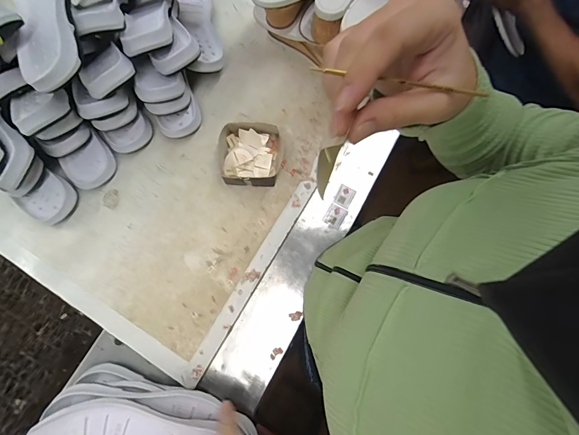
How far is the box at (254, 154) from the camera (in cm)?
57.6
